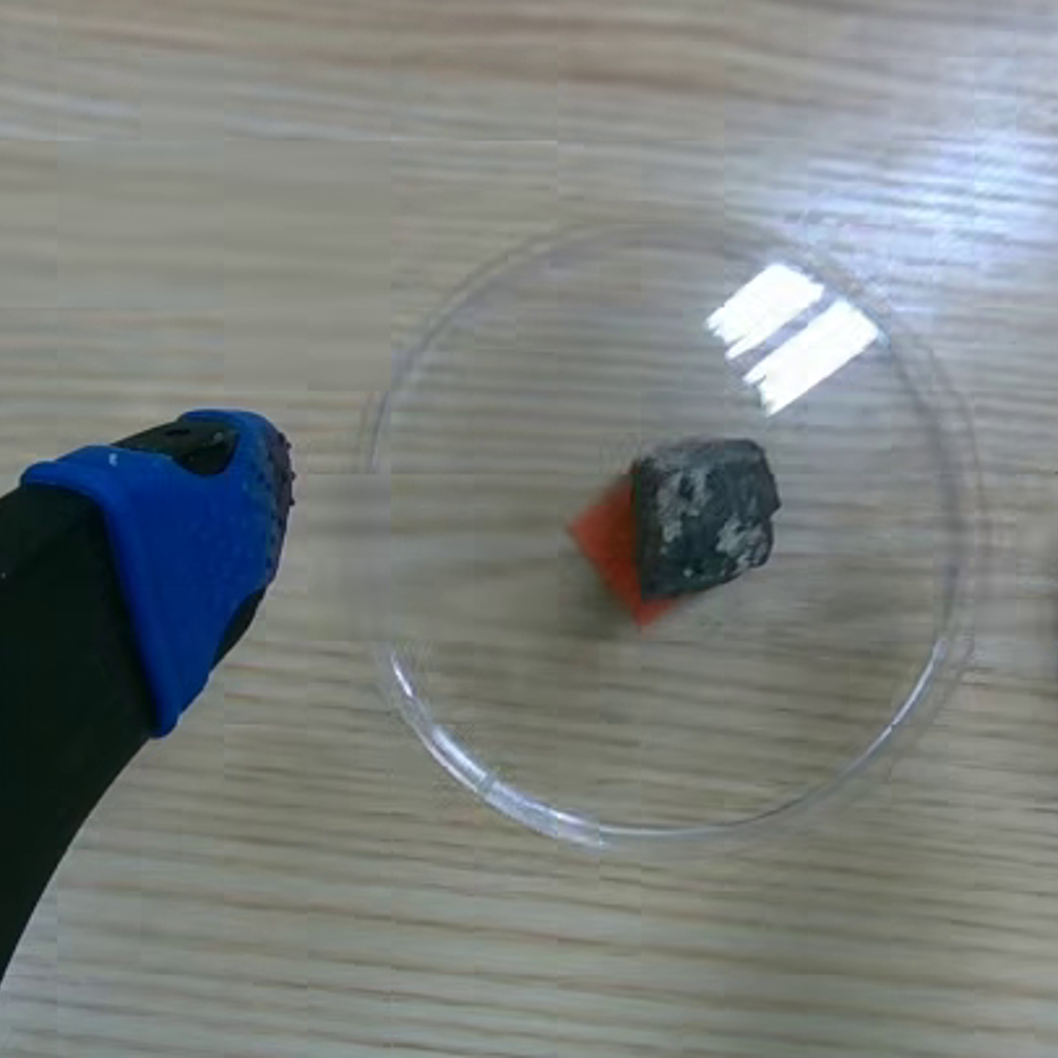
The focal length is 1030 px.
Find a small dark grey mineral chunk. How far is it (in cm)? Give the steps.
Pixel: (704, 496)
Endpoints: (701, 442), (713, 588)
Span in pixels = sqrt((713 - 701)^2 + (588 - 442)^2) = 146 px
Actual span: about 2.0 cm
Depth = focal length * actual span / span in pixels = 1030 * 2.0 / 146 = 14.1 cm
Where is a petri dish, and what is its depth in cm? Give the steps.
Pixel: (710, 725)
Endpoints: (668, 228), (668, 848)
Span in pixels = 848 - 228 = 620 px
Actual span: about 9.8 cm
Depth = focal length * actual span / span in pixels = 1030 * 9.8 / 620 = 16.3 cm
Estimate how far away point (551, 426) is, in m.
0.16
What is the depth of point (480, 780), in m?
0.16
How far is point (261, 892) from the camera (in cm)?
15.3
